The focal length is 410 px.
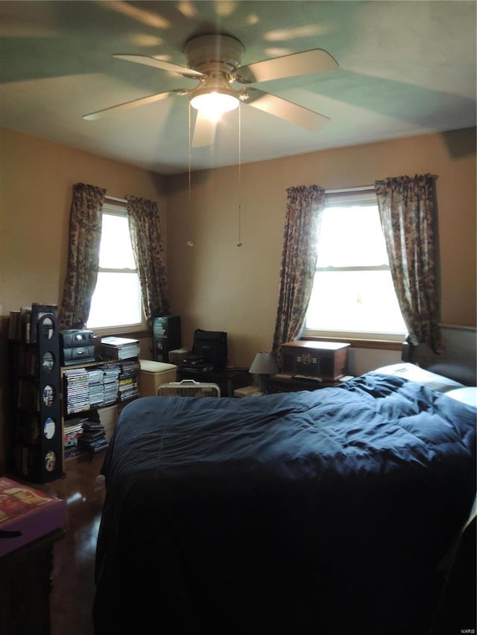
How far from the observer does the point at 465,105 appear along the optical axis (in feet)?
8.89

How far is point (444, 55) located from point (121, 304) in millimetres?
3417

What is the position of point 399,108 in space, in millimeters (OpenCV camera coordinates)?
(1094, -1426, 2766)

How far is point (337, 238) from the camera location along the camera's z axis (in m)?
3.79

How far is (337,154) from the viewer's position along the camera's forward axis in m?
3.64

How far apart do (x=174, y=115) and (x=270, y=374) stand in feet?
7.31

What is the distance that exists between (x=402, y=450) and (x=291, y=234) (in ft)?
7.97

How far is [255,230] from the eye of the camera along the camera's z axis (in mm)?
4086

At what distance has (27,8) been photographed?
1775 millimetres

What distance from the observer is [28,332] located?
2949 millimetres

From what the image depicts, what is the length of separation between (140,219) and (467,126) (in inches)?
119

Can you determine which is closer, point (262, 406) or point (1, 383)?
point (262, 406)

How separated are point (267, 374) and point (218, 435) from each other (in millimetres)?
1727

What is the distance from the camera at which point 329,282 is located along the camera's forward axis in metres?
3.86

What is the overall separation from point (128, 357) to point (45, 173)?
1.74 meters

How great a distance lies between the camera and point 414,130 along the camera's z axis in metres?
3.20

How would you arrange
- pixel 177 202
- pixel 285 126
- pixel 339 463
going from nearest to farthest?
pixel 339 463, pixel 285 126, pixel 177 202

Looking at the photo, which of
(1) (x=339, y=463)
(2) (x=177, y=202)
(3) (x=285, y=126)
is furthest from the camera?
(2) (x=177, y=202)

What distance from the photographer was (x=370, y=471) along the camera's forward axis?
1635 mm

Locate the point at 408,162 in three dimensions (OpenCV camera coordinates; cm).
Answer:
(140, -128, 334)

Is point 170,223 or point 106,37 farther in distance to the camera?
point 170,223

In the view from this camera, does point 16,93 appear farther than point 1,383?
No

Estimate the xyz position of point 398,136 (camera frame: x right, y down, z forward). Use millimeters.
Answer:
(1311, -1485, 3330)
